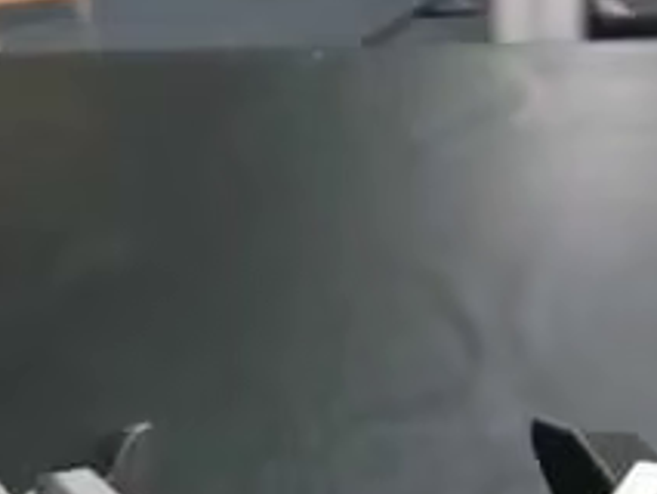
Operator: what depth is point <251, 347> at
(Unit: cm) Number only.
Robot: 42.3
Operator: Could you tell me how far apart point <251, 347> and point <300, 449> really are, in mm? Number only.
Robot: 63
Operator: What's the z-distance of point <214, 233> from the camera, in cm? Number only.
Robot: 49.4
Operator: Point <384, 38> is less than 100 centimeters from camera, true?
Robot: No.
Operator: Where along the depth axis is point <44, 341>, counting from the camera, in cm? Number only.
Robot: 43.8
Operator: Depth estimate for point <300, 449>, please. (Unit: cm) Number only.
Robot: 37.3
